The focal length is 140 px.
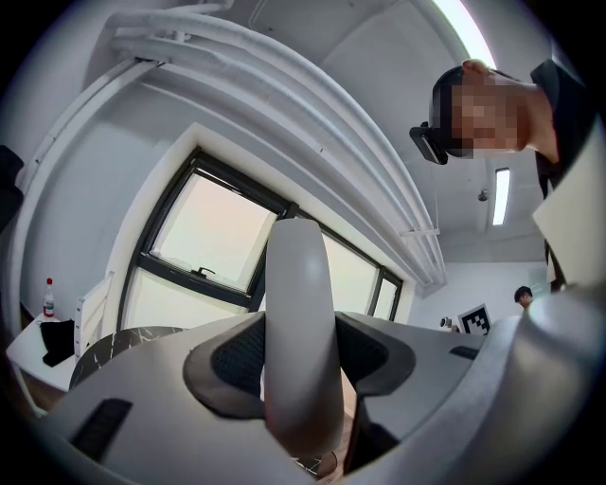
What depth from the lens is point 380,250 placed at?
1.464m

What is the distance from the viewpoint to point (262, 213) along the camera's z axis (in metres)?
1.172

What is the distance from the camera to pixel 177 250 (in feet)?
2.719

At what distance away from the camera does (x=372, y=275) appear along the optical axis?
6.210 feet

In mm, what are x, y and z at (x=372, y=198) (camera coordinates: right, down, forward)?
(589, -362, 1091)

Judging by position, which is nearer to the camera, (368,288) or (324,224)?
(324,224)

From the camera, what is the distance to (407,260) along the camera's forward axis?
1.820 meters

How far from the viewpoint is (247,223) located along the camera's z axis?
3.624 feet

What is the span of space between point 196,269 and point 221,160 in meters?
0.841

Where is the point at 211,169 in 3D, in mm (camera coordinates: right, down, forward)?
(-668, -542, 894)

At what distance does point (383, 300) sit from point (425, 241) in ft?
3.588

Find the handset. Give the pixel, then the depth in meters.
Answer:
(298, 322), 0.086 meters

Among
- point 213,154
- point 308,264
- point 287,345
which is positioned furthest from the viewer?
point 213,154

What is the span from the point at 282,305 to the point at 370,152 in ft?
3.296

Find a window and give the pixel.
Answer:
(212, 236)

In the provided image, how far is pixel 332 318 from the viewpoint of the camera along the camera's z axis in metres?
0.090

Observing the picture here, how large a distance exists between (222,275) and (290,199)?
2.676 feet

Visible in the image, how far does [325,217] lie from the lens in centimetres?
125.8

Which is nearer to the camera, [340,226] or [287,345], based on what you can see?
[287,345]
